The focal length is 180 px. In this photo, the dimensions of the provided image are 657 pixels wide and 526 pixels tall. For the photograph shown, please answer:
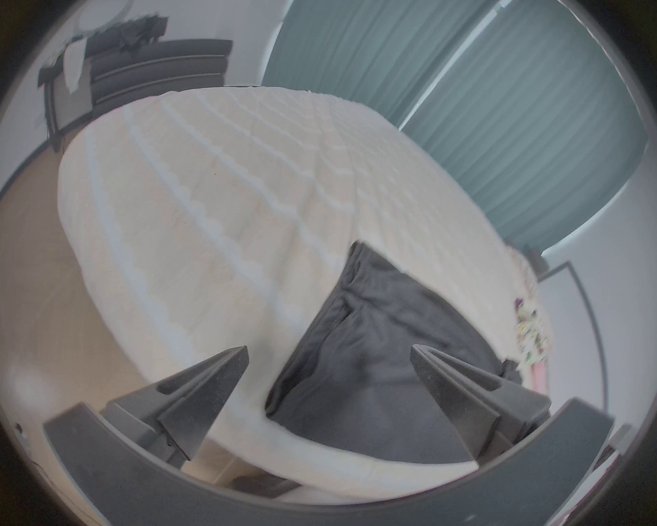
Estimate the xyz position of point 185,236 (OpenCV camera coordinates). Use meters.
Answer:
(-0.122, -0.023, 0.127)

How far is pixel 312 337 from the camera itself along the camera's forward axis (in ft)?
0.444

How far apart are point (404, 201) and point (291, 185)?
0.253 m

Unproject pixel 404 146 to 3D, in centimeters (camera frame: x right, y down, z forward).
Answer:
(35.9, -54.2, 69.2)

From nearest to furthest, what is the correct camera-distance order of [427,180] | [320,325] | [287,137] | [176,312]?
[176,312] < [320,325] < [287,137] < [427,180]

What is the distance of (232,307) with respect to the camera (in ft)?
0.398

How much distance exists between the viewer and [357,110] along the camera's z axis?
2.329ft

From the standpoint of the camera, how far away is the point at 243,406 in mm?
92

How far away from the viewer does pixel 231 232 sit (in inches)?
5.85

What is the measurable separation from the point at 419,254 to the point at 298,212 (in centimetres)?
21.0

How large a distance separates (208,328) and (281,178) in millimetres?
191

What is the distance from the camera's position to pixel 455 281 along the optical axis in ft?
0.999

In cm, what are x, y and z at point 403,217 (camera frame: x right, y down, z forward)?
(14.2, -8.7, 31.3)

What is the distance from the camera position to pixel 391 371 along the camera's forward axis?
14.7 cm

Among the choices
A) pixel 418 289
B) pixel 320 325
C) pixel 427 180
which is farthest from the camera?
pixel 427 180

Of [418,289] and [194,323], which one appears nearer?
[194,323]

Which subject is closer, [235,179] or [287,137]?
[235,179]

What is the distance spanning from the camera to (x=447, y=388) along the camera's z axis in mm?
57

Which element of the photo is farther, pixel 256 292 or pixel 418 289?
pixel 418 289

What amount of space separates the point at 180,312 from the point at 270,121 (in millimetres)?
376

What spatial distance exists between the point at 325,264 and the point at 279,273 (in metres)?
0.051

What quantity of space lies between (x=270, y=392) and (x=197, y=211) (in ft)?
0.549

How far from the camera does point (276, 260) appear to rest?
15.8cm
